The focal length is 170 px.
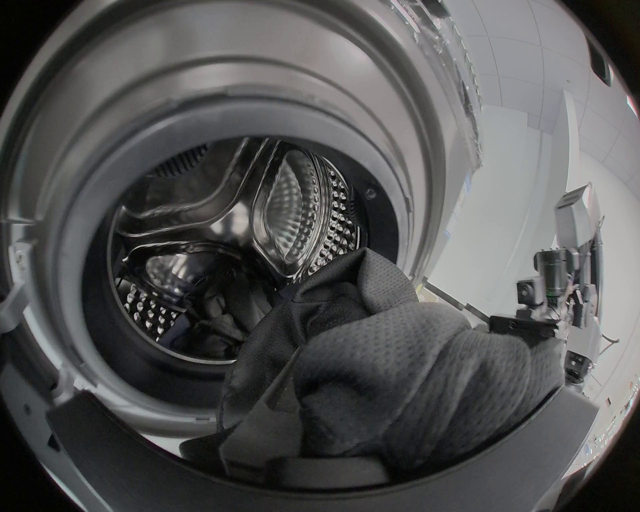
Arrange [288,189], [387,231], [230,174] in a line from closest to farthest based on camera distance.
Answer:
[387,231], [230,174], [288,189]

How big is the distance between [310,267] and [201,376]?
37.2cm

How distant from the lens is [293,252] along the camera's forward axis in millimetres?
482

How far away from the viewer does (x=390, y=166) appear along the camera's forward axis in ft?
0.34

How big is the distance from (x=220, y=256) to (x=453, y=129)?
0.44 metres

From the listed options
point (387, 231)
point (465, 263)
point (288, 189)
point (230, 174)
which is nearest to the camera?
point (387, 231)

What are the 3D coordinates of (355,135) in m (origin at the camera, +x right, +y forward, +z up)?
(0.019, 0.078, 0.063)

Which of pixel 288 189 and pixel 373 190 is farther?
pixel 288 189

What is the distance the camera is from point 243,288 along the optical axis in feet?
0.92

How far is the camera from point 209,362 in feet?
0.64

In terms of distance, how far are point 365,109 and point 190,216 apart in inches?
13.17

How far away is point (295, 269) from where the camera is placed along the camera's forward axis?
0.49 meters

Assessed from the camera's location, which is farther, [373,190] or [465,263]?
[465,263]

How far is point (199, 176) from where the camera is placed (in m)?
0.26

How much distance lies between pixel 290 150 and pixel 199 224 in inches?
9.72

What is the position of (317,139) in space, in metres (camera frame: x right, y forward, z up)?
(-0.001, 0.070, 0.053)

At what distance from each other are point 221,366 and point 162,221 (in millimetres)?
276

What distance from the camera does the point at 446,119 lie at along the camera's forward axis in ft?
0.36

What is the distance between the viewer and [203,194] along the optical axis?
0.27 metres

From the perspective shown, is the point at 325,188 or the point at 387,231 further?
the point at 325,188

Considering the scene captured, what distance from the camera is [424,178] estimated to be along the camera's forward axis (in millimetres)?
142

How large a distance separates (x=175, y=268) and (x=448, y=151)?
19.35 inches

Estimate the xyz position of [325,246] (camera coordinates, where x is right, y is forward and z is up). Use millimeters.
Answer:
(17, 481, 24)
